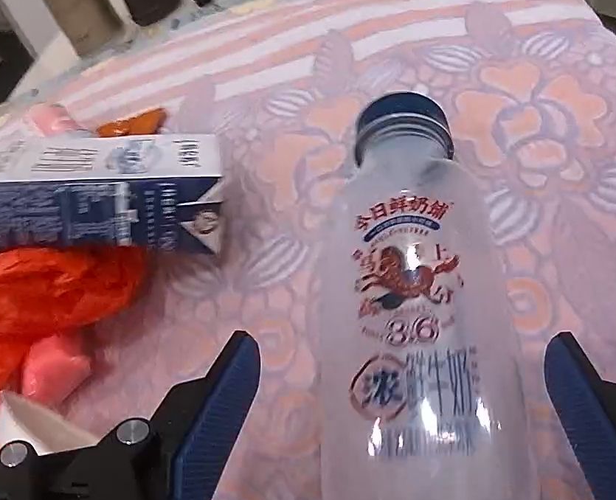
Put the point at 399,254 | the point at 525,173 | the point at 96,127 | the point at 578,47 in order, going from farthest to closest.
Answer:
the point at 96,127 → the point at 578,47 → the point at 525,173 → the point at 399,254

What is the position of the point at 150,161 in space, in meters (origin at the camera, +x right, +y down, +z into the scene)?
(-0.067, -0.036, 0.180)

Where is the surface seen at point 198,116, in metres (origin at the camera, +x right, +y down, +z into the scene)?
(-0.076, -0.086, 0.289)

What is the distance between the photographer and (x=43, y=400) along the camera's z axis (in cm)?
18.8

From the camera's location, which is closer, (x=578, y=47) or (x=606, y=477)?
(x=606, y=477)

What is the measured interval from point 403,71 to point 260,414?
0.192 m

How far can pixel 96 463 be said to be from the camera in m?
0.071

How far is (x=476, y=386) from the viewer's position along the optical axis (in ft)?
0.326

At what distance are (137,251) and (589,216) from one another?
0.193 m

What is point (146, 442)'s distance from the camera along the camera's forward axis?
77mm

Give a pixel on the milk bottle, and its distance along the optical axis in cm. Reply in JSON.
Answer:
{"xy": [419, 338], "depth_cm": 10.7}

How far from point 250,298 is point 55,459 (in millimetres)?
125

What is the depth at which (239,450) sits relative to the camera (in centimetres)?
16.0

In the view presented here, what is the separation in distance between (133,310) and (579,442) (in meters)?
0.200

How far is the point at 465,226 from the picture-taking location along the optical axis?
0.413ft

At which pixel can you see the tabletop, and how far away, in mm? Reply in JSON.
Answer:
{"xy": [592, 191], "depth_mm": 159}

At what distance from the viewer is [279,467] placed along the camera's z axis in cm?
15.2

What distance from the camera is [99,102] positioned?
0.371m

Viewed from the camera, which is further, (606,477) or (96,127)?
(96,127)
